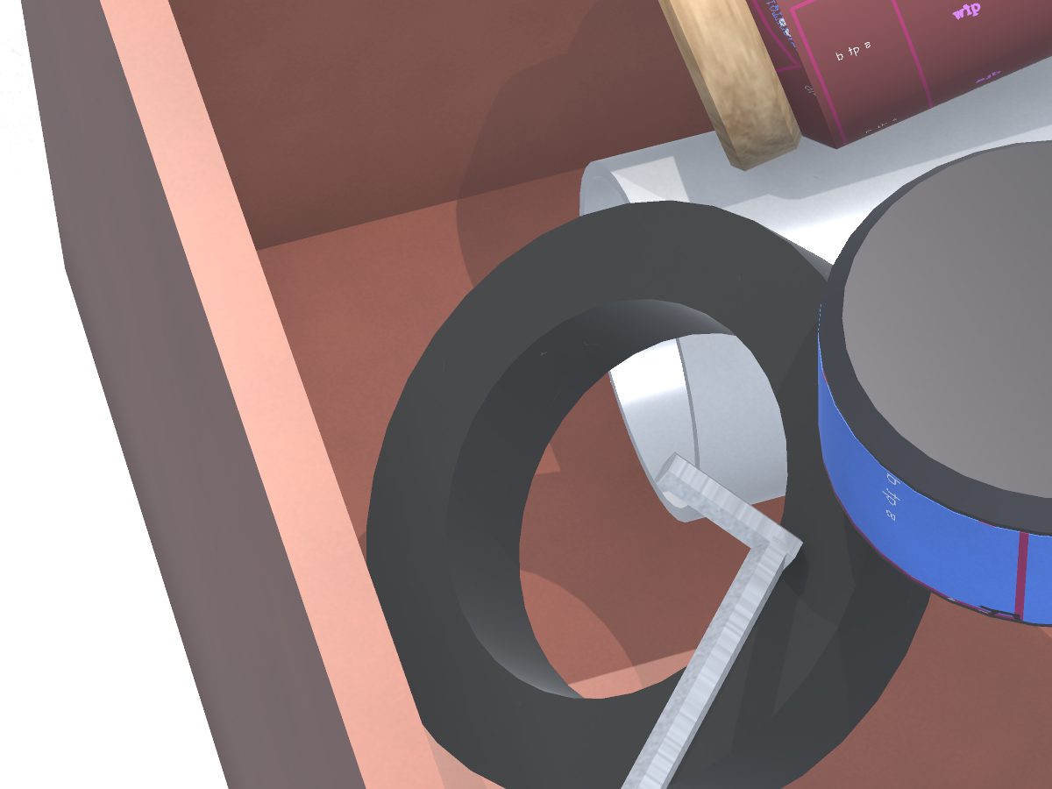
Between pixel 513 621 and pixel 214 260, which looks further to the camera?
pixel 513 621

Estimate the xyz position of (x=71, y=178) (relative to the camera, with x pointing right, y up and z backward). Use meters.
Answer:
(-0.093, 0.044, -0.779)

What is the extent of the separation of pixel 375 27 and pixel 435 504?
0.446 feet

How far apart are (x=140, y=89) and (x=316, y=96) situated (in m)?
0.216

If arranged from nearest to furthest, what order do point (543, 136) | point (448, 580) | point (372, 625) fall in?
point (372, 625)
point (448, 580)
point (543, 136)

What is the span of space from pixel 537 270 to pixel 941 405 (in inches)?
4.84

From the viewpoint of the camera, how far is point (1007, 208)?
64.9 cm

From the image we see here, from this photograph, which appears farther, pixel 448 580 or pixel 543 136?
pixel 543 136

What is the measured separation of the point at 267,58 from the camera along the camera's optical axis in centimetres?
81.3

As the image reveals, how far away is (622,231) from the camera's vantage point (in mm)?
715

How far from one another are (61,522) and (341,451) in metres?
0.063

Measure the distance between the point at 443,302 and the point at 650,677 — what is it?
10.8cm

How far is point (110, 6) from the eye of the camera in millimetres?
623

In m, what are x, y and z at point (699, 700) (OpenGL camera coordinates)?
(0.030, -0.053, -0.653)

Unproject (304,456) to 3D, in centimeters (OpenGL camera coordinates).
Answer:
(-3.3, -0.9, -57.2)

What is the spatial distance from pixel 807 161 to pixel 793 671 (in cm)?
12.8

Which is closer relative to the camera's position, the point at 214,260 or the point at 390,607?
the point at 214,260

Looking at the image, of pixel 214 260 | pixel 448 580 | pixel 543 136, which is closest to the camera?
pixel 214 260

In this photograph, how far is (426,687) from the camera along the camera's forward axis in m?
0.715

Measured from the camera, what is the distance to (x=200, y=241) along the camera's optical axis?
59.6 centimetres

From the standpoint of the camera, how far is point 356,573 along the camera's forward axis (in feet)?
1.839

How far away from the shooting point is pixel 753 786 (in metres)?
0.687

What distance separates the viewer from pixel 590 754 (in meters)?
0.689
